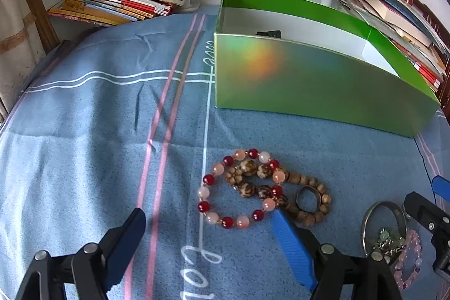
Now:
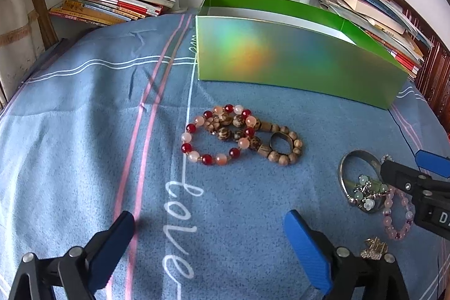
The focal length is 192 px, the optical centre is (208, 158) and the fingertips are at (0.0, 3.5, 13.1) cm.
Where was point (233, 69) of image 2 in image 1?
[257, 96]
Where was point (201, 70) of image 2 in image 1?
[220, 96]
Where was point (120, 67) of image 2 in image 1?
[124, 82]
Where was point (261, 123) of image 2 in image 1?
[289, 175]
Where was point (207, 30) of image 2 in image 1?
[228, 50]
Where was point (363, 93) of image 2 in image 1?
[392, 123]
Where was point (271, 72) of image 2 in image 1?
[301, 101]
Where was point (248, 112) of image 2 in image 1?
[275, 164]
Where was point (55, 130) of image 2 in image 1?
[55, 161]
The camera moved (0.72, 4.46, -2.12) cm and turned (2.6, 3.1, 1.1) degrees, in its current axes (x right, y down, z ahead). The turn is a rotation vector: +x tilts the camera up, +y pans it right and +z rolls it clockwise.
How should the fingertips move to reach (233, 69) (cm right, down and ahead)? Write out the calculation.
In image 1: (257, 96)
Lens distortion: too large to triangulate
Depth ≈ 17.5 cm
Right of the camera ≈ 2.5 cm
Down from the camera ≈ -8.9 cm
From the fingertips = (right, down, depth) - fingertips = (2.5, -8.9, 17.5) - (0.0, 3.5, 13.1) = (2.5, -12.4, 4.4) cm
Between the fingers? no
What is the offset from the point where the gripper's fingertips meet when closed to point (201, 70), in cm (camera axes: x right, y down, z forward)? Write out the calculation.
In image 1: (220, 96)
Lens distortion: too large to triangulate
Depth ≈ 17.9 cm
Right of the camera ≈ -0.6 cm
Down from the camera ≈ -8.9 cm
From the fingertips = (right, down, depth) - fingertips = (-0.6, -8.9, 17.9) - (0.0, 3.5, 13.1) = (-0.6, -12.4, 4.8) cm
Between the fingers? no
